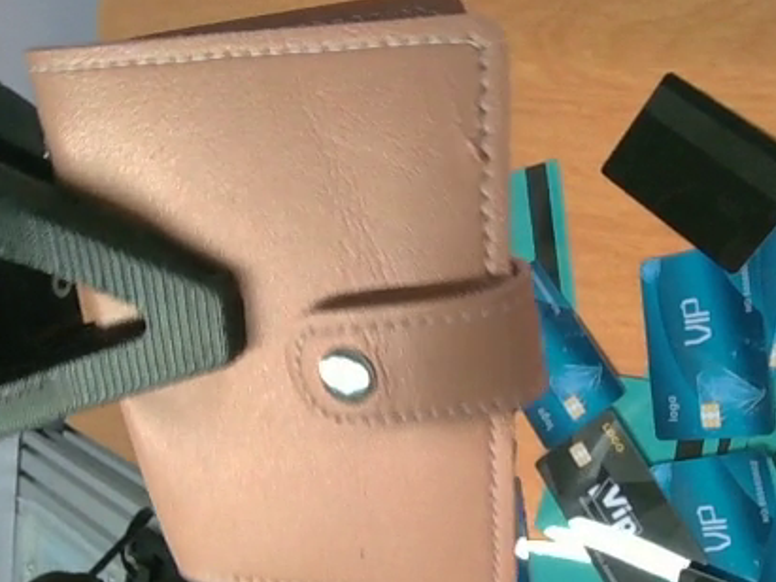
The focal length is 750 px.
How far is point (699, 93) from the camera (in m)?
0.331
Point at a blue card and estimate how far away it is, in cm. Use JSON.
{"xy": [710, 380], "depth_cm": 33.5}
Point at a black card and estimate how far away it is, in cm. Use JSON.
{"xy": [718, 178], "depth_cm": 32.7}
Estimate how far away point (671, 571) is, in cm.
35.0
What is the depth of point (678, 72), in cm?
33.5
